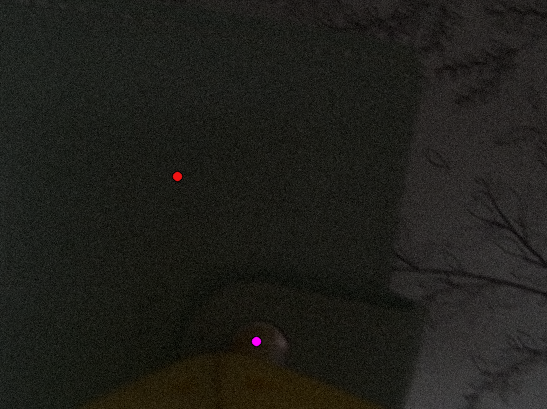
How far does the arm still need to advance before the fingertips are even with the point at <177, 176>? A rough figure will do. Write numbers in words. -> fifteen millimetres
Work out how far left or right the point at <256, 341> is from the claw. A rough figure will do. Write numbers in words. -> right by six millimetres
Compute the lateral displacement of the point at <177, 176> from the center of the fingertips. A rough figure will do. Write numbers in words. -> left by six millimetres
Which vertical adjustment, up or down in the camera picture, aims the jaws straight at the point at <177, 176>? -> up
